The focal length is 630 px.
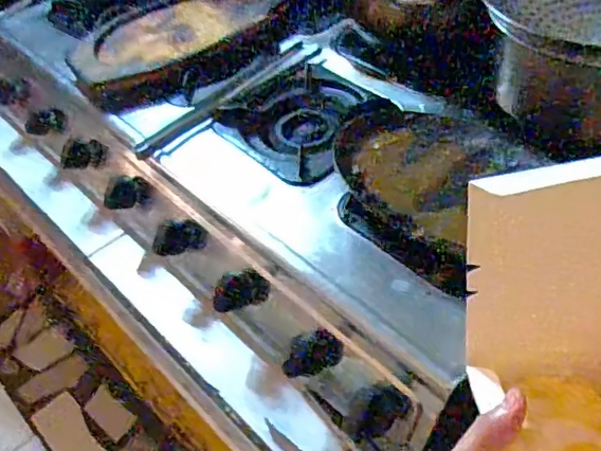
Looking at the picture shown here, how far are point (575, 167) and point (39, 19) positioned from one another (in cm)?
90.7

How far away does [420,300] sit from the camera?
0.57 m

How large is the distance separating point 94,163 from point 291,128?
26.6cm

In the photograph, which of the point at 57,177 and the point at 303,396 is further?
the point at 57,177

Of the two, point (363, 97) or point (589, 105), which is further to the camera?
point (363, 97)

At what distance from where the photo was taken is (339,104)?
775 millimetres

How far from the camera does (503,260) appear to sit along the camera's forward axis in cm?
44.0

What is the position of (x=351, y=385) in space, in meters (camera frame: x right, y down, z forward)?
(0.047, 0.147, 0.583)

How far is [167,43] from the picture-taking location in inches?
33.32

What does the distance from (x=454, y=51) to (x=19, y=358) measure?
1189 mm

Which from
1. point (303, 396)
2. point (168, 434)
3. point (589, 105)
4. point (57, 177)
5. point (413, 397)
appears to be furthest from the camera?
point (168, 434)

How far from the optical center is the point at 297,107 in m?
0.79

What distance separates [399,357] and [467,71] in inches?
14.21

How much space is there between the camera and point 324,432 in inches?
23.46

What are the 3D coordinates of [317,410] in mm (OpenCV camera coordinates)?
(17, 175, 601)

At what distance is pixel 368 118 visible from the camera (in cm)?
72.9

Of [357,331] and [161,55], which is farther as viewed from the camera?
[161,55]

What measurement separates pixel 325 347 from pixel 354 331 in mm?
34

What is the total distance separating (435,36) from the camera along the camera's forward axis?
752mm

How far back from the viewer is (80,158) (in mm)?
821

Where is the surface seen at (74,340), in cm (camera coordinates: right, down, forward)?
(-52.8, 26.8, 146.7)

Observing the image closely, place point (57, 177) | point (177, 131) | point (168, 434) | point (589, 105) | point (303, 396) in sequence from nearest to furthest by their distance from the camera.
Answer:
point (303, 396), point (589, 105), point (177, 131), point (57, 177), point (168, 434)

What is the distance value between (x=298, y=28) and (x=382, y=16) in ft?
0.46
